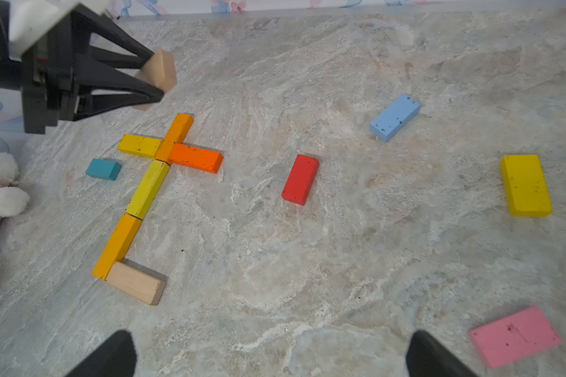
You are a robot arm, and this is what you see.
- How far sideways must you move the gripper to be aligned with the red block @ column 305, row 169? I need it in millimeters. Use a full sentence.
- I need to move sideways to line up with the red block @ column 305, row 169, and the move is 38 mm right.
- How far sideways must you move the gripper to be aligned with the pink wooden block @ column 521, row 335? I need it in millimeters. Use a full sentence.
- I need to move sideways to line up with the pink wooden block @ column 521, row 335, and the move is 218 mm right.
- How far sideways must you move the gripper to be aligned with the yellow block @ column 527, row 192? I need it in millimeters. Use a full sentence.
- I need to move sideways to line up with the yellow block @ column 527, row 192, and the move is 261 mm right.
- How far sideways must you move the gripper to be aligned with the bare-wood block @ column 143, row 286? I need it in millimeters. Use a full sentence.
- I need to move sideways to line up with the bare-wood block @ column 143, row 286, and the move is 174 mm left.
- How far in the gripper's pointing direction does the red block @ column 305, row 169 lie beyond the fingertips? I need it in millimeters. Use a full sentence.
- The fingertips would draw level with the red block @ column 305, row 169 after a forward move of 291 mm.
